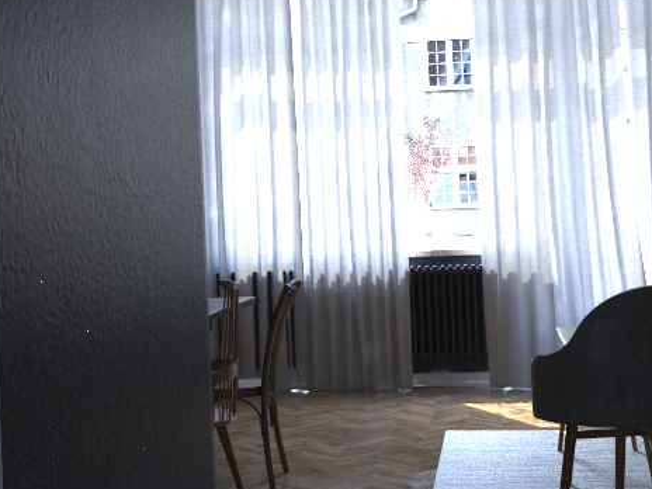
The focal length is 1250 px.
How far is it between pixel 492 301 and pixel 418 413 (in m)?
1.12

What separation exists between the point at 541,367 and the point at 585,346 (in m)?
0.20

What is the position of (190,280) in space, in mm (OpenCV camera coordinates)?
(-231, 61, 2116)

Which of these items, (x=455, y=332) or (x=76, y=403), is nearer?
(x=76, y=403)

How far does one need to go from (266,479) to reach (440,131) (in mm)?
3166

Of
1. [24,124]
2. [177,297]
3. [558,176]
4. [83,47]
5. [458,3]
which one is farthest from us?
[458,3]

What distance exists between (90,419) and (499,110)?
241 inches

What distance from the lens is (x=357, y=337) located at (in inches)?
301

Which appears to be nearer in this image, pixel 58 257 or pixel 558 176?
pixel 58 257

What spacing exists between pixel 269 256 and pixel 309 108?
950 millimetres

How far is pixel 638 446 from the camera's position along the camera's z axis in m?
5.61

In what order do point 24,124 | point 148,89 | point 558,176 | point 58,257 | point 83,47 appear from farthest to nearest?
point 558,176
point 148,89
point 83,47
point 58,257
point 24,124

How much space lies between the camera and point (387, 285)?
756 cm

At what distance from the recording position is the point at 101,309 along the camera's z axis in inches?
64.1

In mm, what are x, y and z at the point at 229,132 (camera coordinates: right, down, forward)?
(-602, -698, 7742)

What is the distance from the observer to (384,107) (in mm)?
7598

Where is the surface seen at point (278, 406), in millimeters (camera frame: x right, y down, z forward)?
(-270, 920, 7108)

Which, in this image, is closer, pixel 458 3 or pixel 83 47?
pixel 83 47

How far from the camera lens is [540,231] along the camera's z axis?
744 cm

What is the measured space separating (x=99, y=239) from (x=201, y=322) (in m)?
0.58

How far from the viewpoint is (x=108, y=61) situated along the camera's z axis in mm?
1695

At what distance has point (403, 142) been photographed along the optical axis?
759 cm

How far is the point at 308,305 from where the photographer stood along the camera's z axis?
25.2 ft
